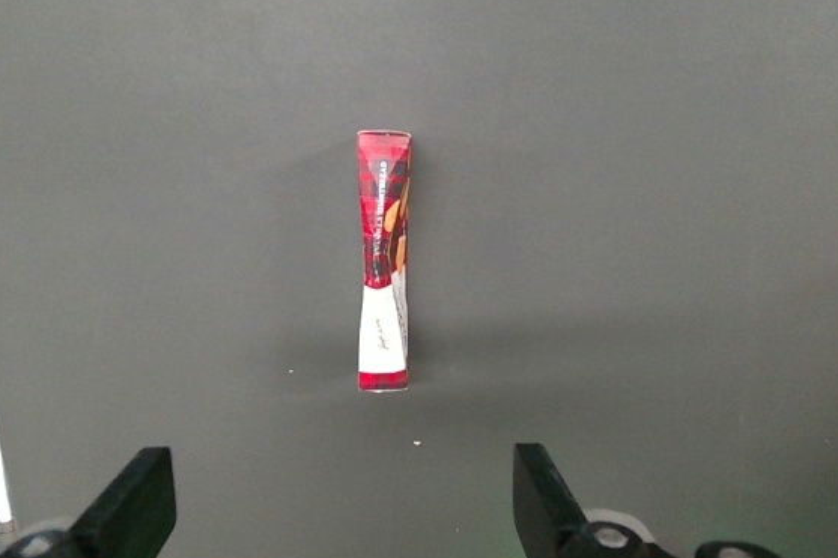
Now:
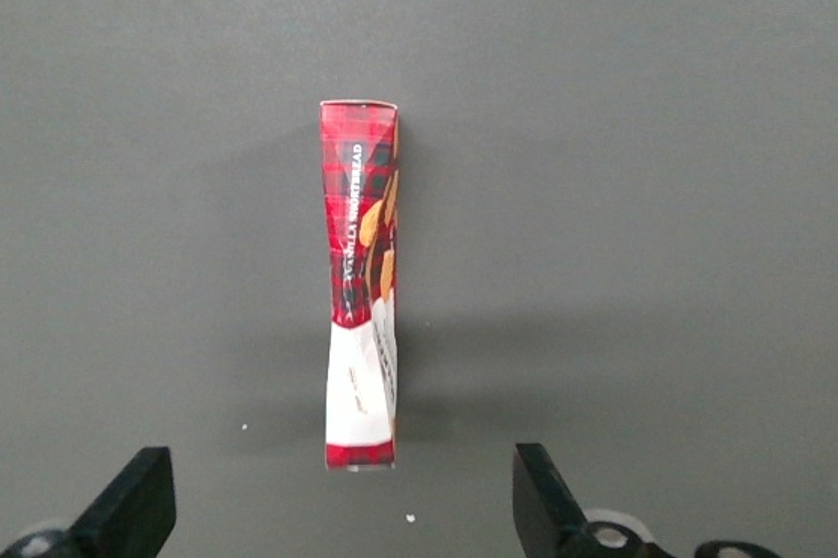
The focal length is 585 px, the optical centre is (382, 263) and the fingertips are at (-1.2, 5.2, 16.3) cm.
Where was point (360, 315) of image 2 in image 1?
[384, 280]
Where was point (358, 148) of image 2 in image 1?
[384, 164]
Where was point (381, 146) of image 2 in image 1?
[399, 162]
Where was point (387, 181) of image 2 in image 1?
[403, 186]
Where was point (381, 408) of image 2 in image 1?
[398, 347]
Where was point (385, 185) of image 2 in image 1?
[402, 189]
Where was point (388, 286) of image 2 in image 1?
[402, 263]
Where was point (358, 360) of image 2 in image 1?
[383, 312]
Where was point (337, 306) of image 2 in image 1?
[368, 273]
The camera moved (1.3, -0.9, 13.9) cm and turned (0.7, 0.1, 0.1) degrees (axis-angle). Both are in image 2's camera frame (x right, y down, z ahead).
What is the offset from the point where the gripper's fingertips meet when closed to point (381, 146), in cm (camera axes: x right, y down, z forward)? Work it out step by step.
Match in image 1: (399, 162)
Lens distortion: small, but the parallax is too slight for a reliable depth
Depth by eye: about 31.2 cm
Right of the camera = (x - centre x) * depth / focal length = (381 - 382) * 31.2 / 585 = -0.1 cm
Down from the camera = (y - centre y) * depth / focal length = (146 - 263) * 31.2 / 585 = -6.2 cm
From the fingertips = (right, down, depth) - fingertips = (-0.1, -6.2, 31.2) - (-1.2, 5.2, 16.3) = (1.1, -11.4, 14.9) cm
Between the fingers? no
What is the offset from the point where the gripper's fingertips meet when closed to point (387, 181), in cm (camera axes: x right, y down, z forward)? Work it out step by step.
Match in image 1: (403, 186)
Lens distortion: small
Corrected for the turn = (403, 186) rotated by (-0.7, -0.1, -0.1) degrees = (402, 193)
Disparity in x = 402 - 387 = 15 px
Pixels from centre = 402 - 382 = 20 px
Depth = (focal length * move right - pixels from centre * move ahead) / disparity = (585 * 1.3 - 20 * 13.9) / 15 = (760.5 - 278) / 15 = 482.5 / 15 = 32.2 cm
Right of the camera = (x - centre x) * depth / focal length = (387 - 382) * 32.2 / 585 = 0.3 cm
Down from the camera = (y - centre y) * depth / focal length = (181 - 263) * 32.2 / 585 = -4.5 cm
From the fingertips = (right, down, depth) - fingertips = (0.3, -4.5, 32.2) - (-1.2, 5.2, 16.3) = (1.5, -9.7, 15.9) cm
Between the fingers? no
